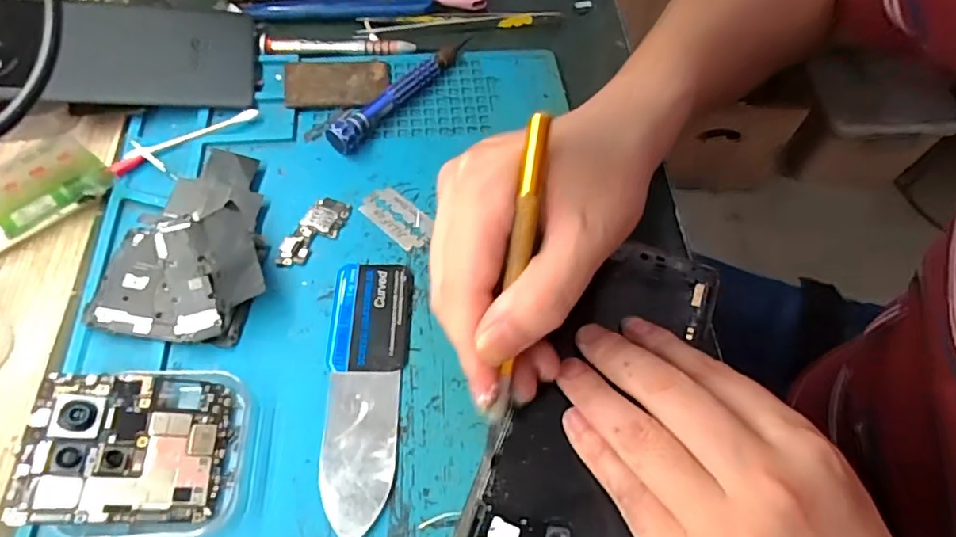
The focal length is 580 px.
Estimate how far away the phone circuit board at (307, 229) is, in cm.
28.9
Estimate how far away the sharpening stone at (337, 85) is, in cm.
34.3
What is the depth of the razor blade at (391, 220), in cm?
29.8
